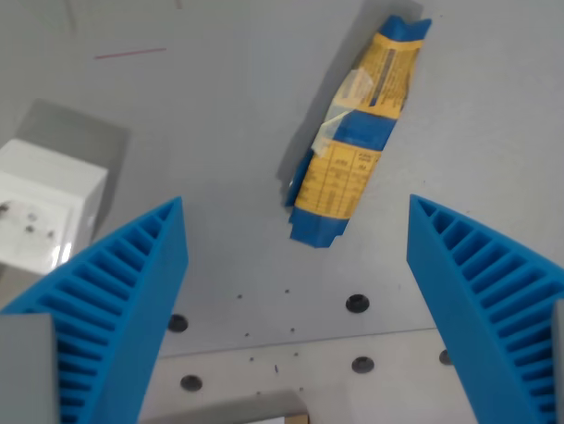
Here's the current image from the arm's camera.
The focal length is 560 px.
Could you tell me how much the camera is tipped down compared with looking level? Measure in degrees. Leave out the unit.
64
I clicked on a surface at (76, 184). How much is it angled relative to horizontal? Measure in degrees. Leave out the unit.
85
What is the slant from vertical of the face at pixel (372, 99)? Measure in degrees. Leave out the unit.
68
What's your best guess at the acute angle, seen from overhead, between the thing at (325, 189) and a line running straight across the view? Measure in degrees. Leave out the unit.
68
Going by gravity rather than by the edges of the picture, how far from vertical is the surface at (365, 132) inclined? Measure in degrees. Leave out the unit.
78
